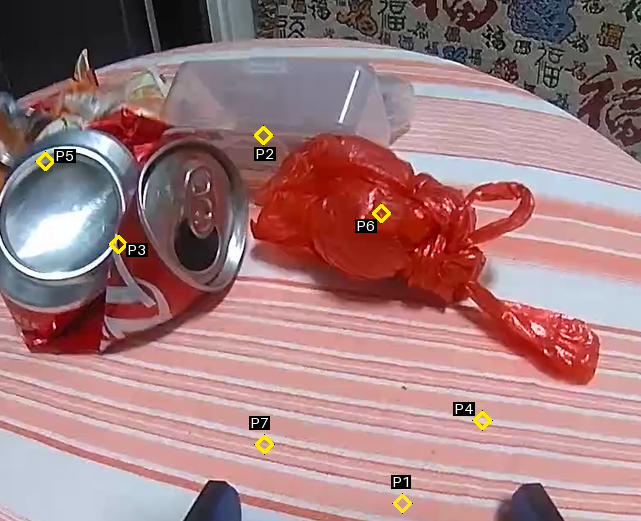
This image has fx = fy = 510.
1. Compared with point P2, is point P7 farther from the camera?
no
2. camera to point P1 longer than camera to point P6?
no
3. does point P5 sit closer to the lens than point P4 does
no
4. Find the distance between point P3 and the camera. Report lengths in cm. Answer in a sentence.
Point P3 sits 15.2 centimeters from the camera.
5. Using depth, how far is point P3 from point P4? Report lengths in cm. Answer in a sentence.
The distance separating point P3 and point P4 is roughly 12.4 centimeters.
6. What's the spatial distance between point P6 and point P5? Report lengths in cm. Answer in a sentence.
The distance from point P6 to point P5 is 12.1 centimeters.
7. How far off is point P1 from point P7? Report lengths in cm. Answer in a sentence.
The real-world distance between point P7 and point P1 is approximately 4.3 centimeters.
